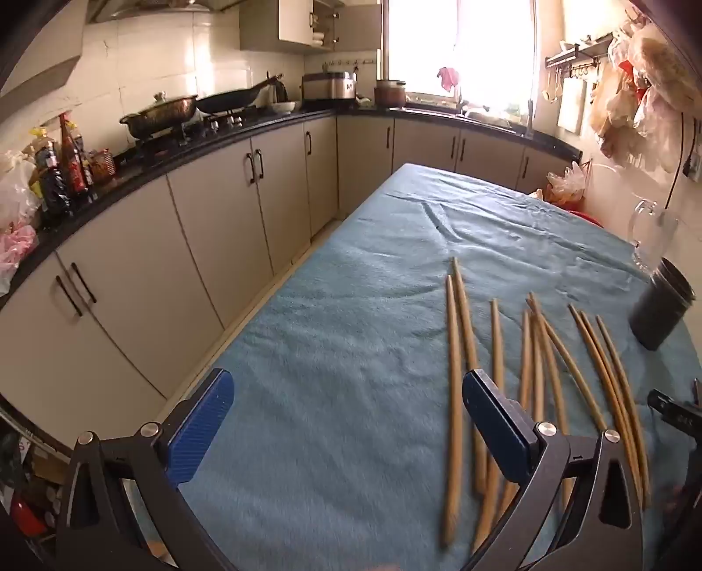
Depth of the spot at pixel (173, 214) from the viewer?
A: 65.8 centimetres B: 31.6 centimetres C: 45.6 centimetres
A
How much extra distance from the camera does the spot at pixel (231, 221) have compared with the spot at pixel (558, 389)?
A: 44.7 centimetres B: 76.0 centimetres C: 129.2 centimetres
B
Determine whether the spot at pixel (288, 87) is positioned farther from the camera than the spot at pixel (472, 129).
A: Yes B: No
A
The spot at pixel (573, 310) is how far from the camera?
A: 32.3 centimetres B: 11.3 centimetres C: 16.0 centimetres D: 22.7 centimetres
D
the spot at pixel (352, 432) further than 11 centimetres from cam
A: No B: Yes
B
